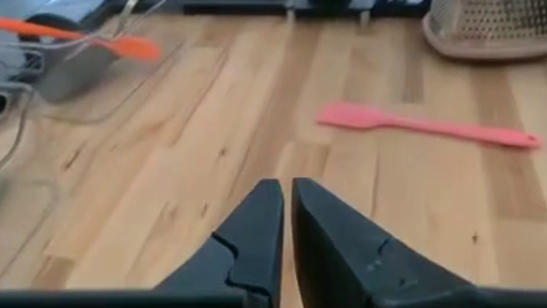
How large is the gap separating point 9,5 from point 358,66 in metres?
3.63

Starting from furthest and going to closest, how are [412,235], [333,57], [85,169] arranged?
[333,57] → [85,169] → [412,235]

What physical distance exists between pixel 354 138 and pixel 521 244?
170 mm

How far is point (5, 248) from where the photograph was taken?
0.39m

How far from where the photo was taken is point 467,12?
0.54 metres

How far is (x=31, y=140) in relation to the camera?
1.669ft

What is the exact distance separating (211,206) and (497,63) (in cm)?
37.7

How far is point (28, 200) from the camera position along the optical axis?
436mm

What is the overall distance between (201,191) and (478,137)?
26.6 cm

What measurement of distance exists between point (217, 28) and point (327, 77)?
0.22 metres

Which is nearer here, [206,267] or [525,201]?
[206,267]

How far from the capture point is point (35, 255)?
15.11 inches

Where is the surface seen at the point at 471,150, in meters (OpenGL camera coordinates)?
(0.181, 0.004, -0.448)

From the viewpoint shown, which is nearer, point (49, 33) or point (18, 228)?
point (18, 228)

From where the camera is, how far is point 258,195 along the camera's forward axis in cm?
9.3

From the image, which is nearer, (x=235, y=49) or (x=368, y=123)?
(x=368, y=123)

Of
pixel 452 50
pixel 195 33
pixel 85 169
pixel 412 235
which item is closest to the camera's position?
pixel 412 235

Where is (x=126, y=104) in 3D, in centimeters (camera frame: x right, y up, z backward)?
(-17.4, 5.9, -55.2)

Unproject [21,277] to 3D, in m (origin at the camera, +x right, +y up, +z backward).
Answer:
(-0.198, -0.097, -0.368)

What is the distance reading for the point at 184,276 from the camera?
0.209ft

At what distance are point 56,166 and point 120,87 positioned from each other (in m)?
0.15

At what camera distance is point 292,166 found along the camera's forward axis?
1.472 feet

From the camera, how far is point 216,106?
1.756ft
